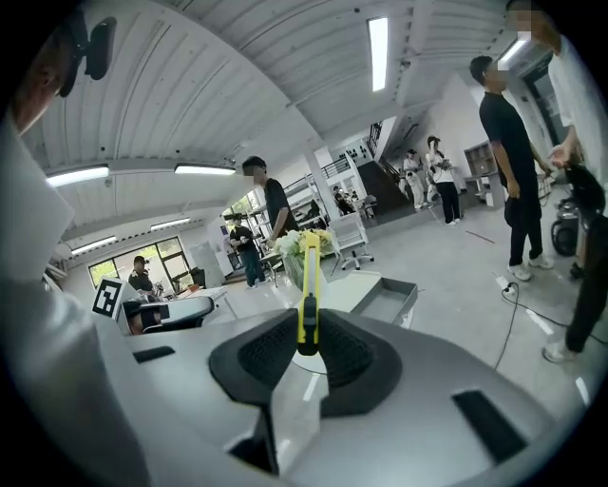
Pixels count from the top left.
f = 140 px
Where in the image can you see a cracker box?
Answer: I can't spot any cracker box.
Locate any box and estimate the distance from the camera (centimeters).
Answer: <386, 299>, 44.1 centimetres
